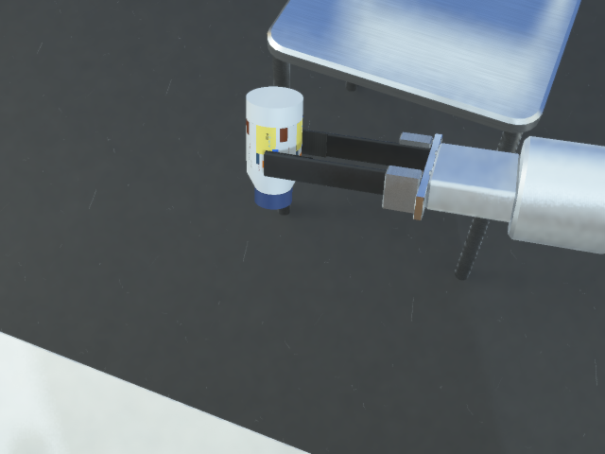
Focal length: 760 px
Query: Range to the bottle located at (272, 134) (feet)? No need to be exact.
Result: 2
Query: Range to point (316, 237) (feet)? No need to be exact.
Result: 5
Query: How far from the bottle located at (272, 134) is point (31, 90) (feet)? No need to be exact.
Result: 4
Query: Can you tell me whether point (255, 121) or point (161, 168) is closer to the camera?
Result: point (255, 121)
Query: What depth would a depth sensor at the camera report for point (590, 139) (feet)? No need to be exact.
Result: 6
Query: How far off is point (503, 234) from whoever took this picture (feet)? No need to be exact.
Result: 5
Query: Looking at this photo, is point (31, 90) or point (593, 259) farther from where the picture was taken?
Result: point (31, 90)
